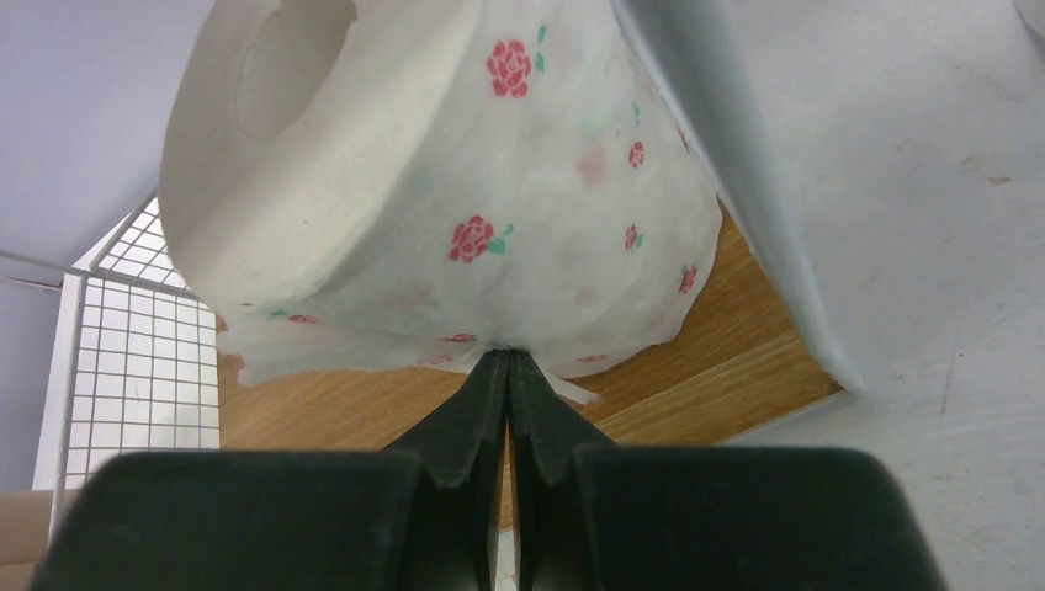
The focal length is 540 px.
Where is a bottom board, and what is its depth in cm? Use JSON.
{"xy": [741, 357], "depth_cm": 15.3}
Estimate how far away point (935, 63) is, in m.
0.154
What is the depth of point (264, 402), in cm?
28.2
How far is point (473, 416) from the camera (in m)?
0.094
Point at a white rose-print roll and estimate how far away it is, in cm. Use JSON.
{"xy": [456, 185], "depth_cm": 9.4}
